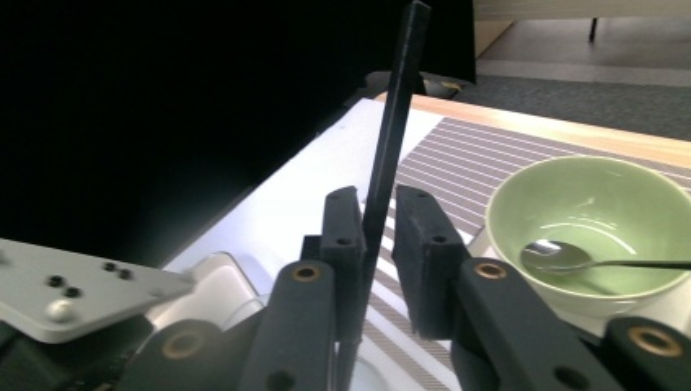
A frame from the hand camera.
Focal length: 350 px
From the point at [108, 93] to the glossy pale green bowl at [597, 220] it is 101.2 centimetres.
Weighing the point at [175, 145] against the glossy pale green bowl at [597, 220] for camera distance, the nearer is the glossy pale green bowl at [597, 220].
The distance between the lens and the polished metal spoon at [572, 259] is 25.9 centimetres.
Between the point at [108, 93] and the point at [372, 349], the one closer to the camera is the point at [372, 349].
When the point at [668, 222] and the point at [414, 248] are compared by camera distance, the farther is the point at [668, 222].
